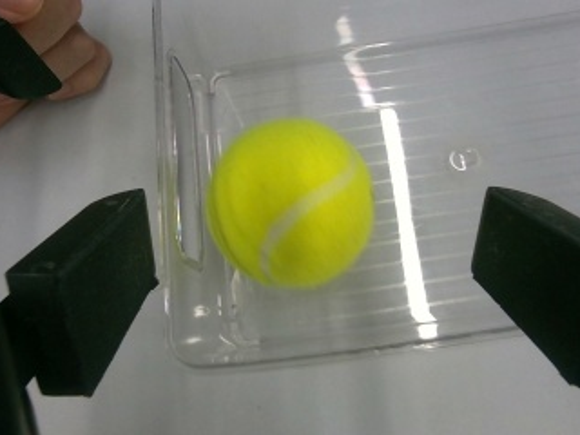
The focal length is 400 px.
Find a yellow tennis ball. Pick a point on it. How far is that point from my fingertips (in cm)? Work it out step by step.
Where the fingertips would meet: at (316, 240), depth ≈ 11.2 cm
Yellow tennis ball: at (290, 203), depth ≈ 13.8 cm
Forward = object depth − fingertip depth = 13.8 − 11.2 = 2.6 cm
Right of the fingertips ≈ -0.7 cm
Down from the fingertips ≈ -1.1 cm
Distance = √(forward² + right² + down²) = √(2.6² + (-0.7)² + (-1.1)²) = 2.9 cm
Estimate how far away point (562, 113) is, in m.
0.206
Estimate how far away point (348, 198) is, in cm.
14.2
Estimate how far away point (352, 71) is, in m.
0.223
